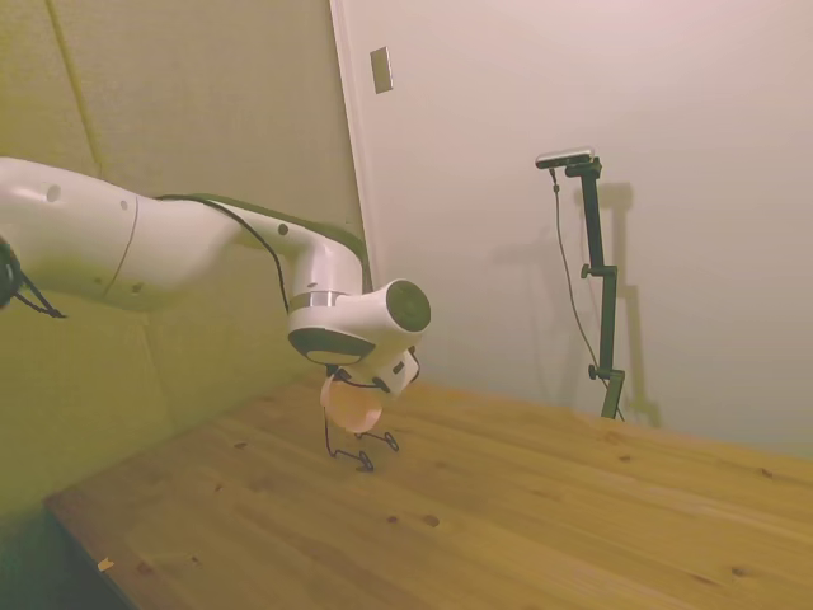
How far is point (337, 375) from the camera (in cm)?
87.3
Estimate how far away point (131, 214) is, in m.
0.436
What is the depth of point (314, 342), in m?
0.601
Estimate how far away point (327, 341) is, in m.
0.601
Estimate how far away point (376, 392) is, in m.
0.799
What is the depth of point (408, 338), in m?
0.624
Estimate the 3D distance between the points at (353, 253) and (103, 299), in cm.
29.7
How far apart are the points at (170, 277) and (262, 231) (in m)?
0.144
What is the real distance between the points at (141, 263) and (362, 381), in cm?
43.3
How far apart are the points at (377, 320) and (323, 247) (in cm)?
12.1
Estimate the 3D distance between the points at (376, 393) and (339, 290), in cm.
24.5
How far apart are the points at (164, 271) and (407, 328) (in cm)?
27.5
